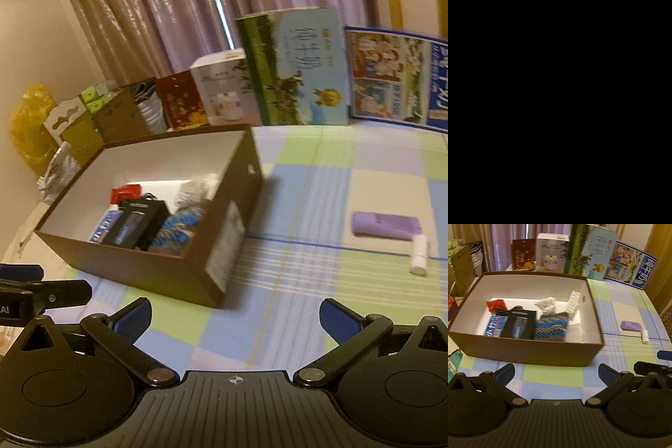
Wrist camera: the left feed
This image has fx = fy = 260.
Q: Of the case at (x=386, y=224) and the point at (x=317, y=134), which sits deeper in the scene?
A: The point at (x=317, y=134), I'd say.
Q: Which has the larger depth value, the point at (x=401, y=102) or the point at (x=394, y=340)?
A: The point at (x=401, y=102) is the farther one.
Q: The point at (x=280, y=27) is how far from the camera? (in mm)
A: 376 millimetres.
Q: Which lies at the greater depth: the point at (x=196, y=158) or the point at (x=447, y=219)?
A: Probably the point at (x=196, y=158).
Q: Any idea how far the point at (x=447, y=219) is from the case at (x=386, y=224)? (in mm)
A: 124 millimetres
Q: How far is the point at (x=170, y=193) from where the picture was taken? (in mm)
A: Maybe 500 millimetres.
